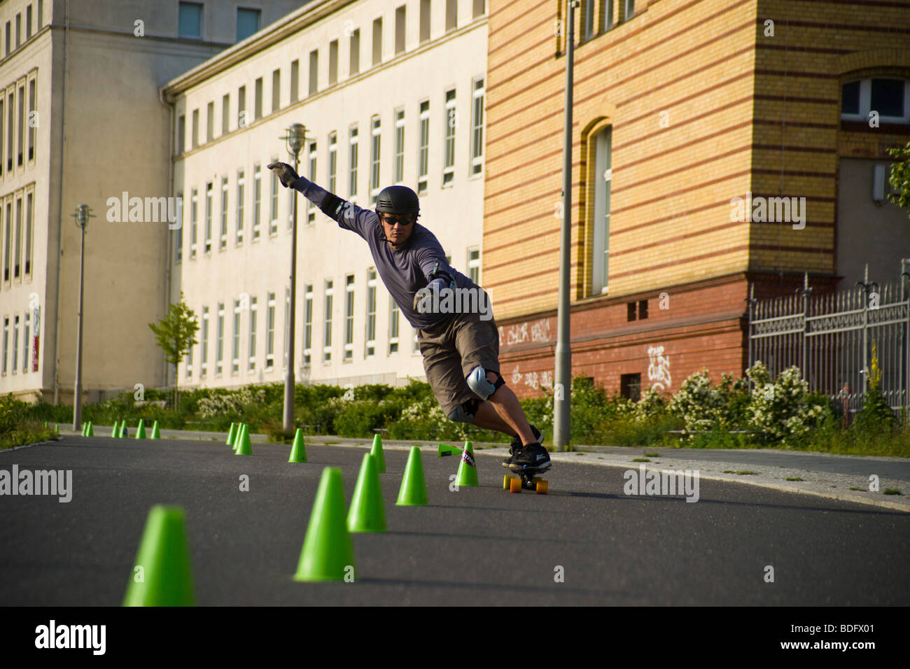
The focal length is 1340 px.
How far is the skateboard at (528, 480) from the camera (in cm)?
1038.3
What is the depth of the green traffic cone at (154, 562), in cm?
470.7
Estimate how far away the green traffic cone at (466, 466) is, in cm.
1125.8
